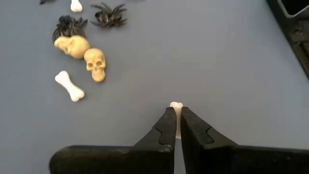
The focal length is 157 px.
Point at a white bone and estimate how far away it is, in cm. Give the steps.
Location: (69, 85)
Opposite edges: (58, 73), (80, 99)
Size in pixels = √((80 − 58)² + (99 − 73)²) = 34 px
Actual size ≈ 2.5 cm
Distance from the camera = focal length × actual size / size in pixels = 157 × 2.5 / 34 = 11.5 cm
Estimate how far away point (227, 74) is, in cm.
13.6
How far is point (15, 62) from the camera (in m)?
0.116
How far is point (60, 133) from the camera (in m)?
0.104
